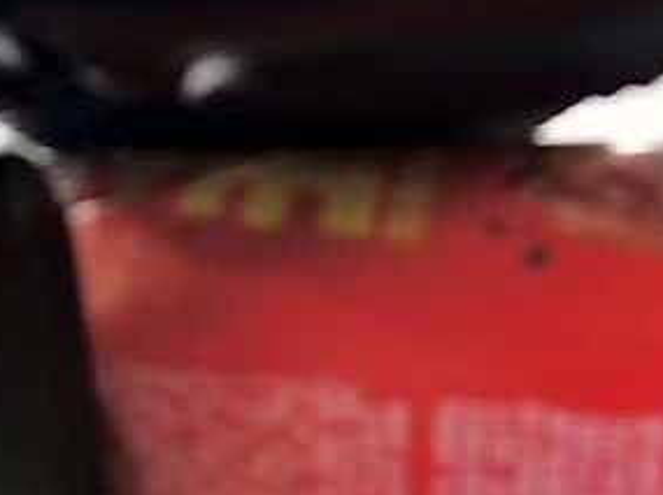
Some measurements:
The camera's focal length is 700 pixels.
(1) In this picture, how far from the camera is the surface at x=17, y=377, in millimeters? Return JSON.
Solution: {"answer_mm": 56}
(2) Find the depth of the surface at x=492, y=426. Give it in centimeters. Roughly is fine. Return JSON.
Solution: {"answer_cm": 6}
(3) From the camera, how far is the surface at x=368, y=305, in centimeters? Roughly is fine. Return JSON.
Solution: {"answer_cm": 6}
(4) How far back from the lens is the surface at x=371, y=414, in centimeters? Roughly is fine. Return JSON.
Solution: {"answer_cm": 6}
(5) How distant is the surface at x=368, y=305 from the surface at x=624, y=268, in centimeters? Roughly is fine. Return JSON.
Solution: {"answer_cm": 2}
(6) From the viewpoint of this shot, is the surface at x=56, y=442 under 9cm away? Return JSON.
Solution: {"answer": true}
